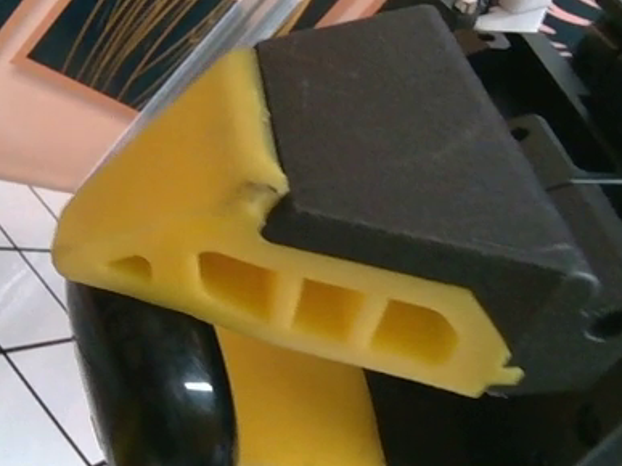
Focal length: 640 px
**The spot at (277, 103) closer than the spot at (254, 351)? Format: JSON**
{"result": true}

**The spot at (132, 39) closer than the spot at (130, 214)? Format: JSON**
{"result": false}

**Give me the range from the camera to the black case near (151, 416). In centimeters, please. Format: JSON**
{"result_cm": 8.4}

